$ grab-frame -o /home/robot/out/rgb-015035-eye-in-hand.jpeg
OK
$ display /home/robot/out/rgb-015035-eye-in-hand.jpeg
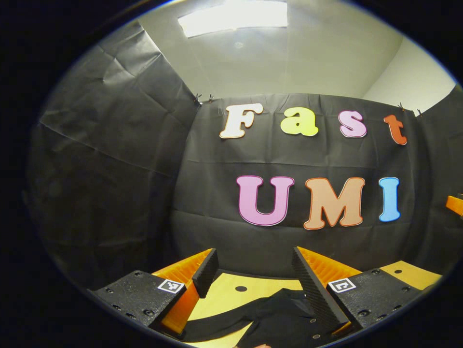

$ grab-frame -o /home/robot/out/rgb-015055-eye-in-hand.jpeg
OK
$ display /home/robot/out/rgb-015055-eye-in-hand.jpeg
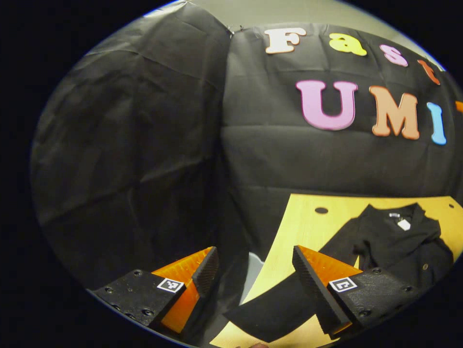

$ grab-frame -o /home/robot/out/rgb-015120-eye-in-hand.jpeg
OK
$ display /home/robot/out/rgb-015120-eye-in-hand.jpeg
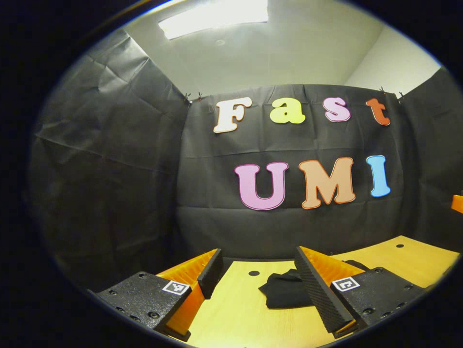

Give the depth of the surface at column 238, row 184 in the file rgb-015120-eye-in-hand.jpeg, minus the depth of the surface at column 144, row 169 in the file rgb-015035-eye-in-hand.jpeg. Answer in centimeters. 18.5 cm.
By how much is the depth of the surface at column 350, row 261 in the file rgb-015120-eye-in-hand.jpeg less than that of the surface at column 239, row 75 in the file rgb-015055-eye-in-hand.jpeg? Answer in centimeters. 28.9 cm.
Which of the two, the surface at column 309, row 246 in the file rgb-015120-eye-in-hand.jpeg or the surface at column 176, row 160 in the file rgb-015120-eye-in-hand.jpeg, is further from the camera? The surface at column 176, row 160 in the file rgb-015120-eye-in-hand.jpeg.
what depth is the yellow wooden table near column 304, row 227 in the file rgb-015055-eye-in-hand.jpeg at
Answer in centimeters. 39.3 cm.
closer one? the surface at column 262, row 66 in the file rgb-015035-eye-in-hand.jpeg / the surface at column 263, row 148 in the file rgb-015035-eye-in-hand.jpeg The surface at column 263, row 148 in the file rgb-015035-eye-in-hand.jpeg.
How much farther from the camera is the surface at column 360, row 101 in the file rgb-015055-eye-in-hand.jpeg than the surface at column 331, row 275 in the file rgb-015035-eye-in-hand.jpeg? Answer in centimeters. 37.9 cm.
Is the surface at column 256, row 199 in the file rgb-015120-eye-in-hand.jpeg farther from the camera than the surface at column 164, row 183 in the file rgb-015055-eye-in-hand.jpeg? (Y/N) Y.
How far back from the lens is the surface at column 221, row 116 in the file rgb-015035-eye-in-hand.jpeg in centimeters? 104.9 cm.
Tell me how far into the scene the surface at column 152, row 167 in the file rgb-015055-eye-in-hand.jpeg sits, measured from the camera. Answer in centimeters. 40.1 cm.
